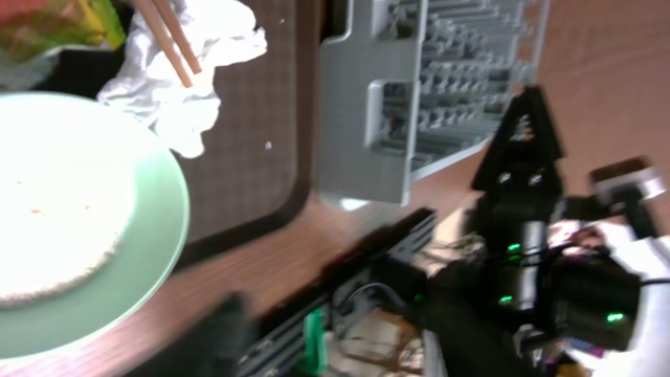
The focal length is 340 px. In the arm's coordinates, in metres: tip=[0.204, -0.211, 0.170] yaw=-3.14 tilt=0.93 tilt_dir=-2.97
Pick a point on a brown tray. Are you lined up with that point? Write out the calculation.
Brown tray: pixel (247, 178)
Where the gripper would land if lowered vertically: (94, 188)
Offset right in the picture ≈ 0.109 m
Offset up in the picture ≈ -0.018 m, ignoring height (the point only appears above the landing spot because of the viewpoint)
Picture right, in the arm's axes = (cos(yaw), sin(yaw)) = (cos(-3.14), sin(-3.14)) = (-1.000, -0.002)
Picture up, in the arm's axes = (-sin(yaw), cos(yaw)) = (0.002, -1.000)
Move = offset right × picture right + offset up × picture up = 0.109 × (-1.000, -0.002) + (-0.018) × (0.002, -1.000) = (-0.109, 0.018) m
Goal = tip + move = (0.204, -0.211) + (-0.109, 0.018) = (0.095, -0.193) m
Length of the move = √((-0.109)² + 0.018²) = 0.110 m
Lined up (within 0.02 m)? 0.110 ≥ 0.02, so no
